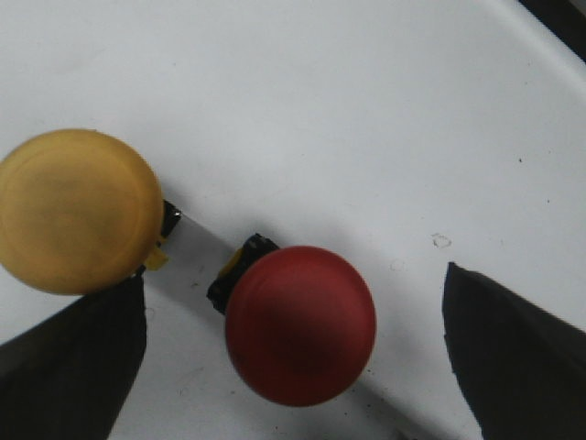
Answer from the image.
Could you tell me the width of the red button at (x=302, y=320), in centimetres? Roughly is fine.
4 centimetres.
